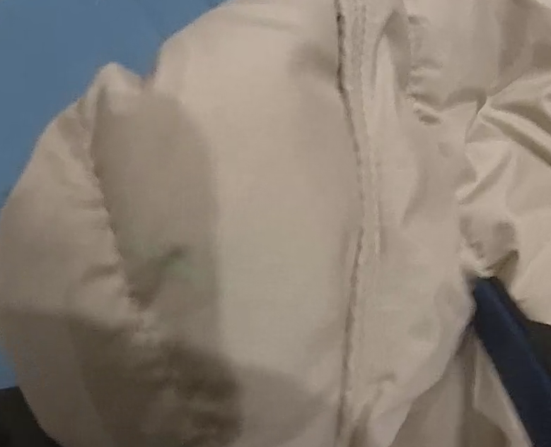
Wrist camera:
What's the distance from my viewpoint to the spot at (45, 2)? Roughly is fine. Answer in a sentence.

The estimated depth of the spot at (45, 2) from the camera is 17cm.

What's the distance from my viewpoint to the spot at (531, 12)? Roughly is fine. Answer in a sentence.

The estimated depth of the spot at (531, 12) from the camera is 12cm.

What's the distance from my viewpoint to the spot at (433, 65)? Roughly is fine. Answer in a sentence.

The estimated depth of the spot at (433, 65) from the camera is 11cm.

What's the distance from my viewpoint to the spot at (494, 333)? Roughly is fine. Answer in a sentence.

The estimated depth of the spot at (494, 333) from the camera is 9cm.

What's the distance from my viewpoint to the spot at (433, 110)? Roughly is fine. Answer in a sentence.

The estimated depth of the spot at (433, 110) from the camera is 12cm.

